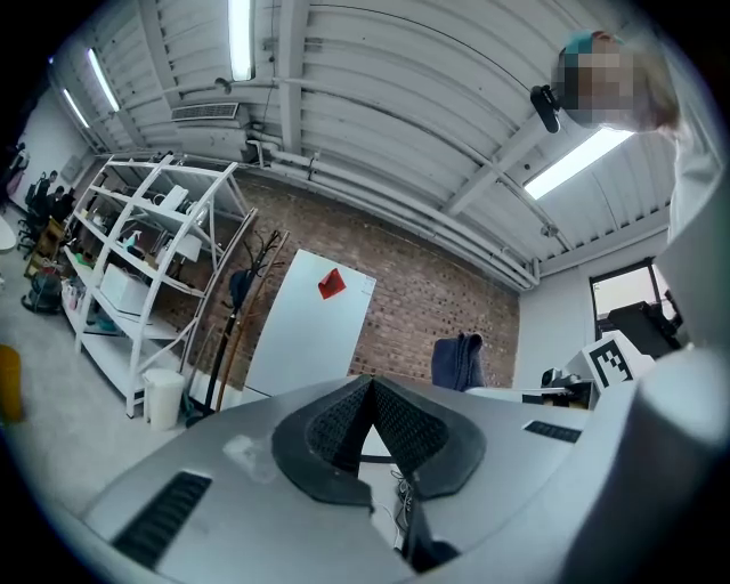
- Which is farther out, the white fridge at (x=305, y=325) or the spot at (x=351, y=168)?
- The spot at (x=351, y=168)
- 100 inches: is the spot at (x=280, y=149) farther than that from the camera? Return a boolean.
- False
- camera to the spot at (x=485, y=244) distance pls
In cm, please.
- 174.9 centimeters
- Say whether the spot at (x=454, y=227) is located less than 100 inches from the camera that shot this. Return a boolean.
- True
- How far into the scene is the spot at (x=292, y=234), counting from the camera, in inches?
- 64.2 inches
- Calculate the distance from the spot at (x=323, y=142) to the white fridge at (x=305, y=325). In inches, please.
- 76.2 inches
